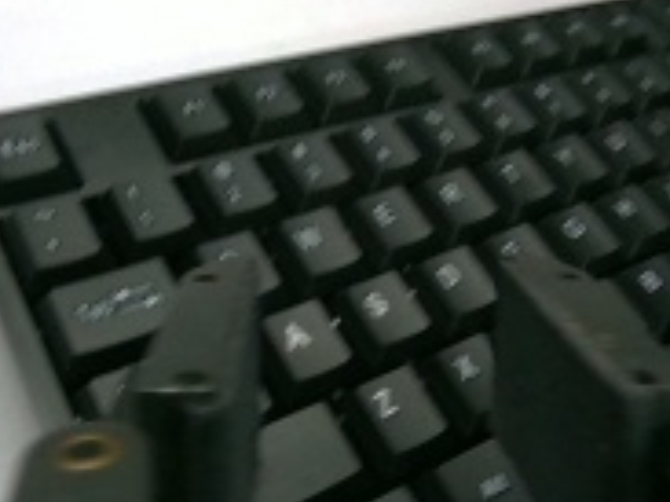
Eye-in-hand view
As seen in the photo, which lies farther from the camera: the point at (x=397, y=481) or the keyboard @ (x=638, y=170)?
the keyboard @ (x=638, y=170)
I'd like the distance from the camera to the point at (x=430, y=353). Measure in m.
0.156 metres
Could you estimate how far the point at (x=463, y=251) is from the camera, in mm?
166 millimetres
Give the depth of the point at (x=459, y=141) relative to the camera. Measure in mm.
186 millimetres
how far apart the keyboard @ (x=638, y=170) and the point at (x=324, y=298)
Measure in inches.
3.7 inches
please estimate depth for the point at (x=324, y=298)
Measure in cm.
15.6 centimetres
